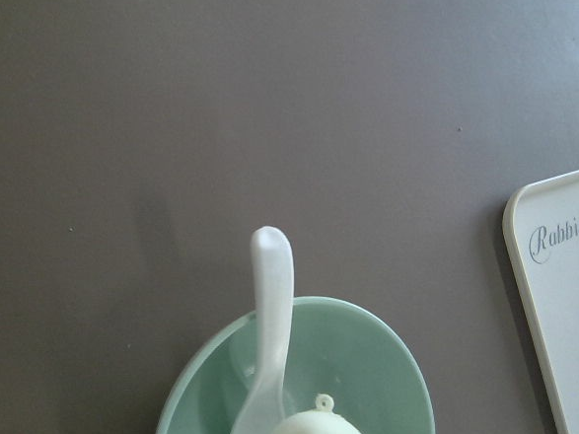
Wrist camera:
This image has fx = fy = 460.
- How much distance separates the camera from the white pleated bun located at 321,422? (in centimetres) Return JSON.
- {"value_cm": 16.1}
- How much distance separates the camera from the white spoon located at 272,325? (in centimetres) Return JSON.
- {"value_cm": 20.5}
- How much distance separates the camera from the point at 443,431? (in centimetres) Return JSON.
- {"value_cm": 29.4}
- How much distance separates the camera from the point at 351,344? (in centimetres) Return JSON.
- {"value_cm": 23.4}
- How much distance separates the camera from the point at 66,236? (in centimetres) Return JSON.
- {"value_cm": 21.4}
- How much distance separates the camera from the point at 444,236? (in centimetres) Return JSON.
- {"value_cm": 32.0}
